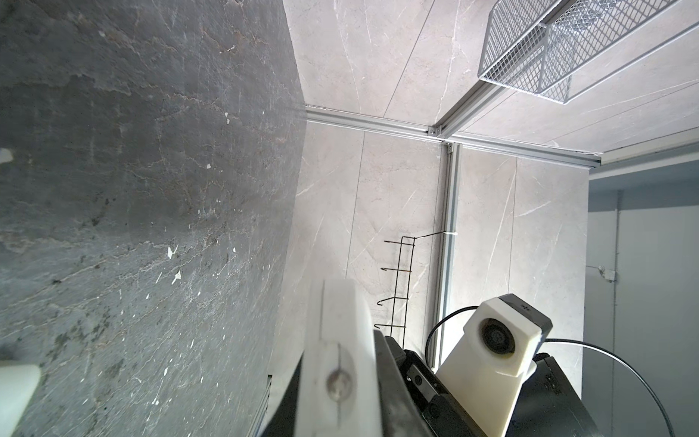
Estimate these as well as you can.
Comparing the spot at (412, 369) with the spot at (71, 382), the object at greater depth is the spot at (412, 369).
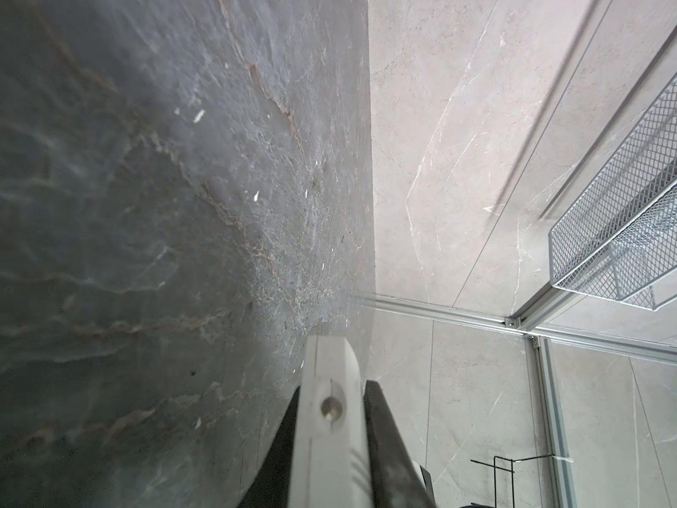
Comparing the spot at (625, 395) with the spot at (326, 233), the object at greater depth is the spot at (625, 395).
